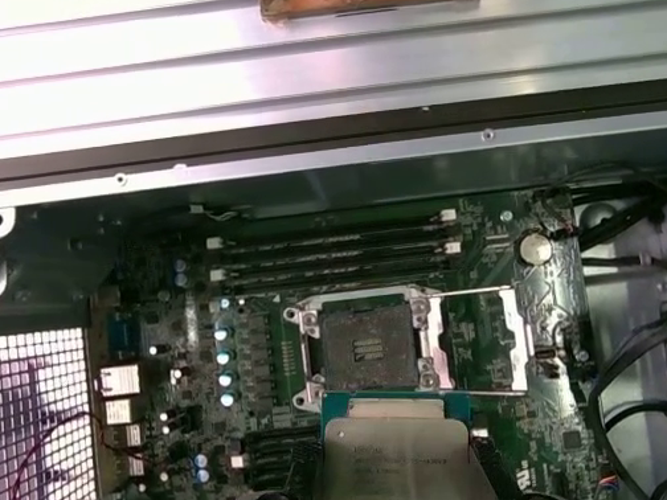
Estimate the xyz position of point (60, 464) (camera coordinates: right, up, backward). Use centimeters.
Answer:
(-14.1, -11.1, -27.6)

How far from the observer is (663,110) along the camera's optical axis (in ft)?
0.609

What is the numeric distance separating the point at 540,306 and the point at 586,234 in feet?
0.195

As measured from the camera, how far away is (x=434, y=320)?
326 millimetres

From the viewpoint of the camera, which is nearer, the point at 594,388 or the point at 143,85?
the point at 594,388

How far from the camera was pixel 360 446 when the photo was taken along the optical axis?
6.12 inches

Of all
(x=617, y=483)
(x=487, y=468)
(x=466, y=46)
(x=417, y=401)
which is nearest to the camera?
(x=487, y=468)

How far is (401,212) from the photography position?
338 millimetres

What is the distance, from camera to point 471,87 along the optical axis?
36.1 cm

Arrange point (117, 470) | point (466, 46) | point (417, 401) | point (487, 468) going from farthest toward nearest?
point (466, 46) > point (117, 470) > point (417, 401) > point (487, 468)

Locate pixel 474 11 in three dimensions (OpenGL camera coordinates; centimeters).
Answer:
(10.0, 16.9, -36.8)

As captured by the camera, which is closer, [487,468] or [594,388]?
[487,468]

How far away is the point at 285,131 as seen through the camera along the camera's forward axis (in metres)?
0.196

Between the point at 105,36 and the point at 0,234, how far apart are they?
230mm

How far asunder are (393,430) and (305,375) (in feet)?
0.585

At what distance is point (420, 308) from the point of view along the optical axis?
0.327 m

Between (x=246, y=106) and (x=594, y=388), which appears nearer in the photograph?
(x=594, y=388)

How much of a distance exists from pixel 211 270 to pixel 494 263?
0.181 m

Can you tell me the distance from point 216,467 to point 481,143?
0.856ft

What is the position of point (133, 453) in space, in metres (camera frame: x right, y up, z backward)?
(-0.122, -0.125, -0.326)

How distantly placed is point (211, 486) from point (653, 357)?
30.0 centimetres

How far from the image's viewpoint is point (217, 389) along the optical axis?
339 mm

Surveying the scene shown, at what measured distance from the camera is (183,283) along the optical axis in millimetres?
341
